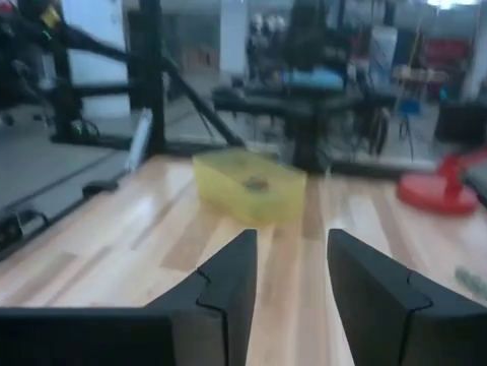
Tell me the along-axis distance from the gripper's tips to the yellow translucent bin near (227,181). A rough figure will do.
40 centimetres

Figure out whether the yellow translucent bin lies left or right of the hand.
left

